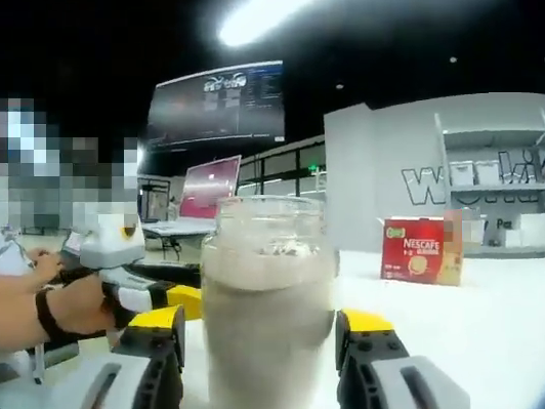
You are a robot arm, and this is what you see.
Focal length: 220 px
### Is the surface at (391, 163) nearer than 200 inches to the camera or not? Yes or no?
Yes

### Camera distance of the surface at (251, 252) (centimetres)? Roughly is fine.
8 centimetres from the camera.

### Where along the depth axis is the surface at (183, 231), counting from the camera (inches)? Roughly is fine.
It's 23 inches away.

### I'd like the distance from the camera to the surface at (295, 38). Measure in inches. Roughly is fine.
Approximately 65 inches.

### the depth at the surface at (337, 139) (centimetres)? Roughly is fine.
290 centimetres or so.

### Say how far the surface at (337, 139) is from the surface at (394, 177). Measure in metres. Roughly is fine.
I'd say 0.97 metres.

